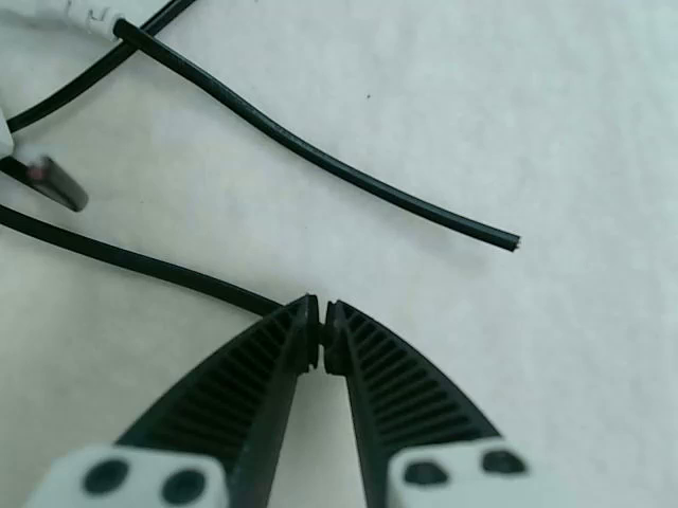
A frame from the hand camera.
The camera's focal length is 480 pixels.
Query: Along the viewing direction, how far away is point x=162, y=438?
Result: Somewhere near 8.3 centimetres.
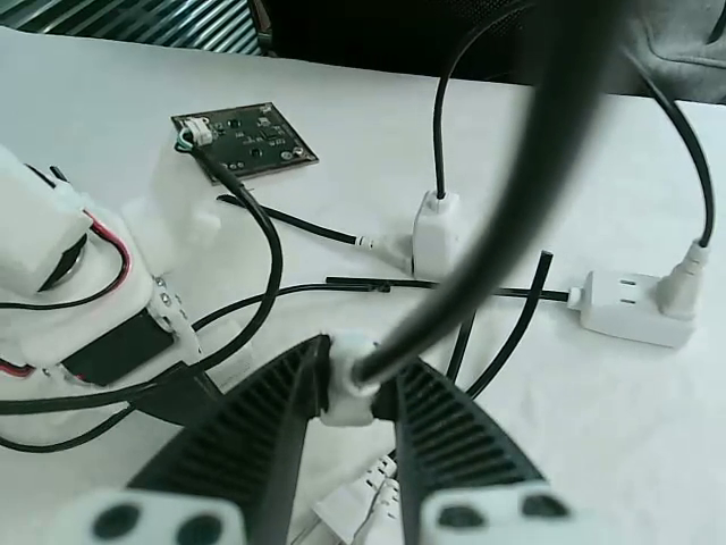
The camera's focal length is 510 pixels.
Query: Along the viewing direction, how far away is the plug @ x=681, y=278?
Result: Somewhere near 22.8 centimetres.
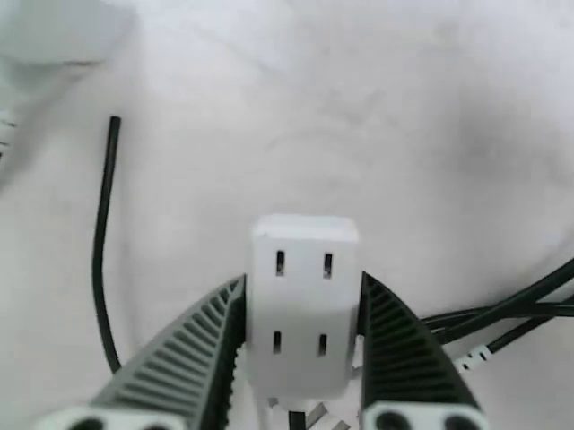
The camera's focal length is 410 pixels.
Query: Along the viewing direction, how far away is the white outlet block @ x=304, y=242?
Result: Somewhere near 10.0 centimetres.
